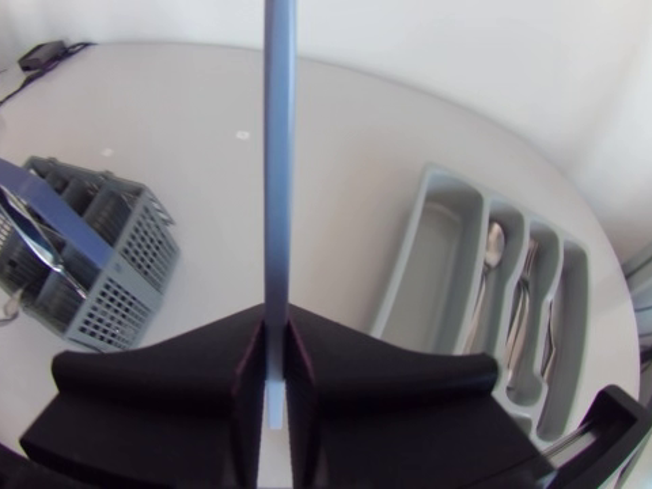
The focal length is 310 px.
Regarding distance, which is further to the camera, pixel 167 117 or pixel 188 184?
pixel 167 117

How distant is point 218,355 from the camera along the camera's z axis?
0.192 ft

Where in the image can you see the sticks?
[280, 162]

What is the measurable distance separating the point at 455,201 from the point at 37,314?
0.465m

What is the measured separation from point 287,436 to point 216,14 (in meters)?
0.767

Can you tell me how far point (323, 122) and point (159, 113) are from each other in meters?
0.289

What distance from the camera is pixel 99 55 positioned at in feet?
1.900

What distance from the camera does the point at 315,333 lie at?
0.076 m

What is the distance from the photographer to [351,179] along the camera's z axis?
15.97 inches

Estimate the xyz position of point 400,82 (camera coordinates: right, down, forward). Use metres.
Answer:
(0.158, -0.318, 0.545)

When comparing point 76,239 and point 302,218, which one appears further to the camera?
point 302,218

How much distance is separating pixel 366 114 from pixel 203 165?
27.3 cm

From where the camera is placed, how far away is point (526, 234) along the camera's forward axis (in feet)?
1.062

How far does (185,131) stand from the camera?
1.404ft

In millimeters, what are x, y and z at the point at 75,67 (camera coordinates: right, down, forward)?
(-699, -512, 554)

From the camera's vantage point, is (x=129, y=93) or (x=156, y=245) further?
(x=129, y=93)

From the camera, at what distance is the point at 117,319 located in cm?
22.6

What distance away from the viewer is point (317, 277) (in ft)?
1.100
